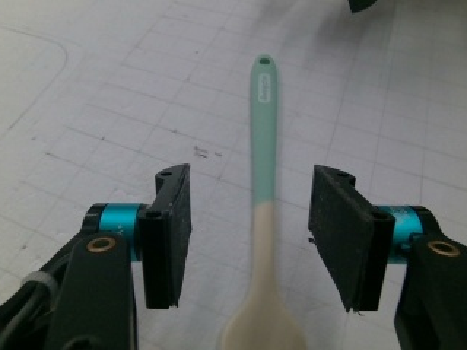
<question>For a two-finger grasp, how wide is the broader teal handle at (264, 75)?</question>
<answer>1.4 centimeters, roughly.</answer>
